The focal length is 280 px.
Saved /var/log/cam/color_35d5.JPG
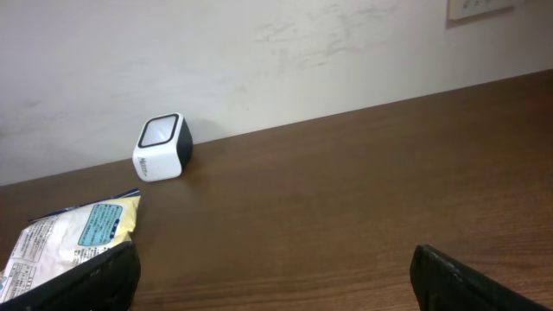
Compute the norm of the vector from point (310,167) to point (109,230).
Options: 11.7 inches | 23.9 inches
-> 11.7 inches
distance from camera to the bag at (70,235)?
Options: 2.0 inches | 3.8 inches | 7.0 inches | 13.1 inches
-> 13.1 inches
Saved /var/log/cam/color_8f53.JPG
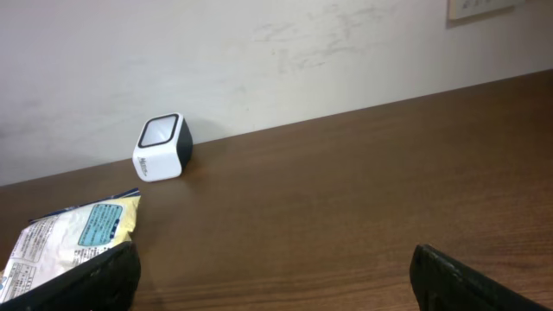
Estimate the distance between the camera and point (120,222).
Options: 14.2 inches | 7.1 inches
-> 14.2 inches
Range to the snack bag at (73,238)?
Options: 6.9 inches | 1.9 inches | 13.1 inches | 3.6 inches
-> 13.1 inches
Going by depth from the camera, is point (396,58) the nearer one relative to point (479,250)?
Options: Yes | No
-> No
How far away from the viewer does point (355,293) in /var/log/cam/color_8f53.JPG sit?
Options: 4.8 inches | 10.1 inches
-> 10.1 inches
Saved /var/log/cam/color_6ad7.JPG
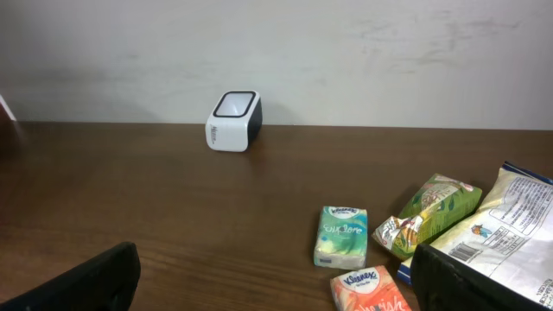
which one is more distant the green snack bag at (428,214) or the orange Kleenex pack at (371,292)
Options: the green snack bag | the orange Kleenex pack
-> the green snack bag
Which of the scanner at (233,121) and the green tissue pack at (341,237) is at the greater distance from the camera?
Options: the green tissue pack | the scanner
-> the scanner
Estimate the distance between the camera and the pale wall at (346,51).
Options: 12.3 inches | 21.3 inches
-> 21.3 inches
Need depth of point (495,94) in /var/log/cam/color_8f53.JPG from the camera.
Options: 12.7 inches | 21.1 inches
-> 21.1 inches
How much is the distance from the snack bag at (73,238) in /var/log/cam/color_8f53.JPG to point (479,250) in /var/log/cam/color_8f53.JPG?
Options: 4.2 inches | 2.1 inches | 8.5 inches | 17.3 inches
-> 17.3 inches
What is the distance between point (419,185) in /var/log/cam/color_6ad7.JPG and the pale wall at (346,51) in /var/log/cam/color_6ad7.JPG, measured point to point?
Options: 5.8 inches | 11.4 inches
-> 11.4 inches
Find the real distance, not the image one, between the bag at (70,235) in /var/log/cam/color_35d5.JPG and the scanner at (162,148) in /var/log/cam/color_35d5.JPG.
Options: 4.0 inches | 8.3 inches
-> 8.3 inches
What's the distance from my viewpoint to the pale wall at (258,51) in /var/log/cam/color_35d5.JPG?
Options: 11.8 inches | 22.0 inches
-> 22.0 inches
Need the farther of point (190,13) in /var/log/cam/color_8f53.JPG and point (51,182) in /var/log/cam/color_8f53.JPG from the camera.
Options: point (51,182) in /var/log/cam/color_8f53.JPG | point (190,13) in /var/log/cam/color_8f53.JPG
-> point (51,182) in /var/log/cam/color_8f53.JPG
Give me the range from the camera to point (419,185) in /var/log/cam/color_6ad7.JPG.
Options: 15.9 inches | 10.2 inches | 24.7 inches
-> 15.9 inches
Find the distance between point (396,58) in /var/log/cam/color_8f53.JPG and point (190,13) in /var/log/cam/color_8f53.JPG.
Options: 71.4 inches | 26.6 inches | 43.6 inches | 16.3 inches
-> 16.3 inches
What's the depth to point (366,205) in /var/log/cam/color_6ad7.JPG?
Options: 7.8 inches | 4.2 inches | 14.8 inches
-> 14.8 inches
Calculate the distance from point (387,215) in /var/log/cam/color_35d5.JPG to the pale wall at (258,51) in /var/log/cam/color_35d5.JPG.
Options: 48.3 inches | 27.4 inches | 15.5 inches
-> 15.5 inches
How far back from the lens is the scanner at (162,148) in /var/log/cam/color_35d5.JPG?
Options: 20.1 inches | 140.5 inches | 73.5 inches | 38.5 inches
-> 20.1 inches
